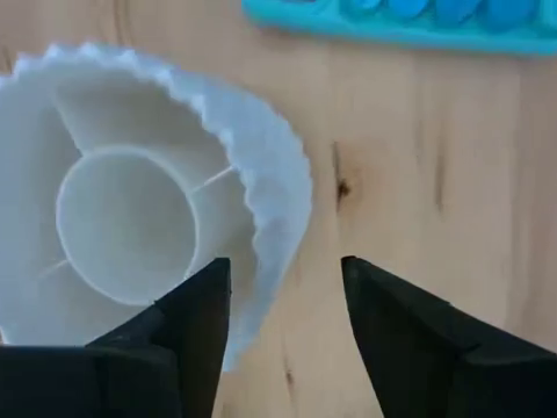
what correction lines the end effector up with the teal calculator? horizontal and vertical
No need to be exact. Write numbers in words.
Eleven centimetres to the right / eight centimetres up
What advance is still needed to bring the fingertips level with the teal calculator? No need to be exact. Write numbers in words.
Nine centimetres
